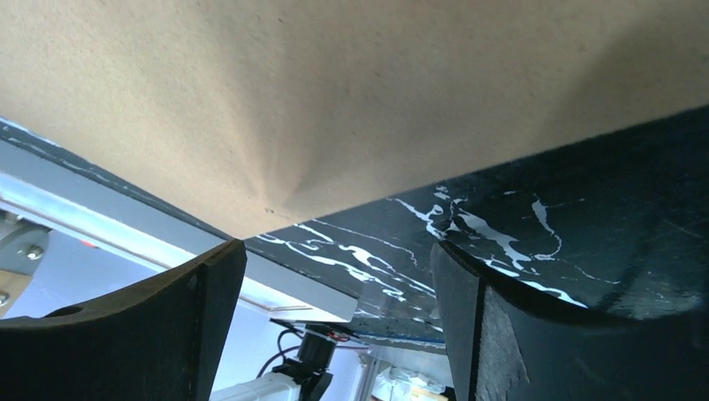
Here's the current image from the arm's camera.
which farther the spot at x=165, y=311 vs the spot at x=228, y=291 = The spot at x=228, y=291.
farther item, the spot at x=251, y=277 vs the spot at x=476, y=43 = The spot at x=251, y=277.
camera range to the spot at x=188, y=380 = 9.7 cm.
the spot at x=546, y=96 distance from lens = 7.0 cm.
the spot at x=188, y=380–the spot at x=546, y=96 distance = 11.0 cm.
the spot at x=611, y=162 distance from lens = 8.1 cm.
